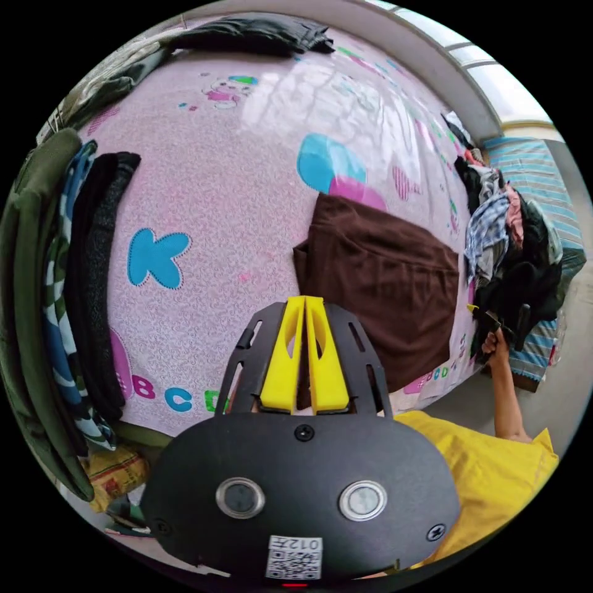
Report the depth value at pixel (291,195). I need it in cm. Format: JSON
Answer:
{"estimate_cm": 24}
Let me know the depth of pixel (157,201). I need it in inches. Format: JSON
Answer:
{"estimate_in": 7}
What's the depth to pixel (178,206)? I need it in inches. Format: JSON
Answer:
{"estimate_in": 7}
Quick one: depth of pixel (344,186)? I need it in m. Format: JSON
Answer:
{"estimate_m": 0.27}
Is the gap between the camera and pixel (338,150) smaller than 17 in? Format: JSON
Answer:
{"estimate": true}
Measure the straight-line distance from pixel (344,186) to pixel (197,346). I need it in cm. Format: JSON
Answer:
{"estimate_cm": 36}
